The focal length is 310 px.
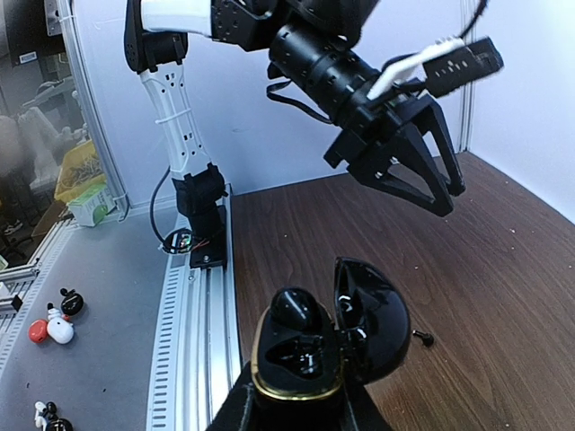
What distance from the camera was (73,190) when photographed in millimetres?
793

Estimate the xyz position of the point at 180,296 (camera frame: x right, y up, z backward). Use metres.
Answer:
(-0.184, -0.137, -0.466)

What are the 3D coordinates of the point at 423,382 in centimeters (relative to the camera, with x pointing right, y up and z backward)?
(15.5, -19.8, -29.8)

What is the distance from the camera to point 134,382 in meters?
0.332

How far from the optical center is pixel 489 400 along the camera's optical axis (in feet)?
0.833

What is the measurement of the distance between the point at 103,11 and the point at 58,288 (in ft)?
2.059

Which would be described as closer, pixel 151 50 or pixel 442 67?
pixel 442 67

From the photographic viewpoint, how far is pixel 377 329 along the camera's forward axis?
80 millimetres

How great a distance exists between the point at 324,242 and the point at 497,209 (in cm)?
38.3

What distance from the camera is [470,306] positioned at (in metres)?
0.373

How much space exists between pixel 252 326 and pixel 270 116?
49.3cm

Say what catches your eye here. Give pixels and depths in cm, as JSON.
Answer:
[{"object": "black charging case", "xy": [310, 354], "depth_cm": 7.4}]

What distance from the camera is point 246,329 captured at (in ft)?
1.318

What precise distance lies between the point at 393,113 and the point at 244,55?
21.27 inches

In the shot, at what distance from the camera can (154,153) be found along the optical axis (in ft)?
2.303

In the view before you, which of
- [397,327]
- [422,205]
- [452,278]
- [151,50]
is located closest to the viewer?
[397,327]

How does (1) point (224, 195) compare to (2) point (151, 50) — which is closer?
(2) point (151, 50)

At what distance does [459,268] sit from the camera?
43.7cm
